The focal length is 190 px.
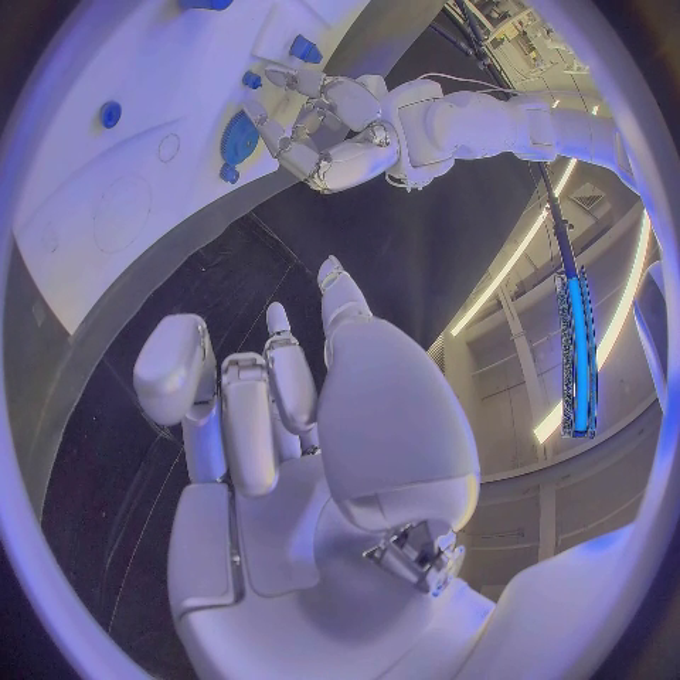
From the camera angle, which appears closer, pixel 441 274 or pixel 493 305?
pixel 441 274

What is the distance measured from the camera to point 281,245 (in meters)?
0.803

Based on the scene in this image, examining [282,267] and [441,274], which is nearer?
[282,267]

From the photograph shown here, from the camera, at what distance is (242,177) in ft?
0.801

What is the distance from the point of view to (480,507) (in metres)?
1.369

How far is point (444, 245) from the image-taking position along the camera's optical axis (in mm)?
943

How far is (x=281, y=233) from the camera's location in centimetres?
79.4

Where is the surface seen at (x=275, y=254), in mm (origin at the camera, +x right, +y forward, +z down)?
(-255, 793, -302)

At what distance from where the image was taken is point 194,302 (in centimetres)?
61.0

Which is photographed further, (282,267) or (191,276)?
(282,267)

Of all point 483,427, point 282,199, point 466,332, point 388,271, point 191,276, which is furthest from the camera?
point 466,332

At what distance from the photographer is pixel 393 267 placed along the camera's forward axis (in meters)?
1.005

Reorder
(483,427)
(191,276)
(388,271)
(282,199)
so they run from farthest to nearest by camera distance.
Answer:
(483,427) → (388,271) → (282,199) → (191,276)

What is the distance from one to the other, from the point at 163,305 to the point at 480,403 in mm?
3439

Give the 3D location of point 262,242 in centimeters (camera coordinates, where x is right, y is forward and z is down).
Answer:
(-30.4, 75.3, -33.4)

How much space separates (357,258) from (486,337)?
8.612 feet

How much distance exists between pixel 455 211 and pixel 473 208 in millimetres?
135

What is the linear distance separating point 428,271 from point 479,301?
5.320ft

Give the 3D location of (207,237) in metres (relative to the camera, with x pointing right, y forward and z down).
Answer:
(-0.209, 0.261, -0.136)

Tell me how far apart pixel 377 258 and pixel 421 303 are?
0.389 metres

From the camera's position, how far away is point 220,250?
648mm

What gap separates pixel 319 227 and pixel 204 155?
766mm

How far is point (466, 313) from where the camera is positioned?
213.6 cm
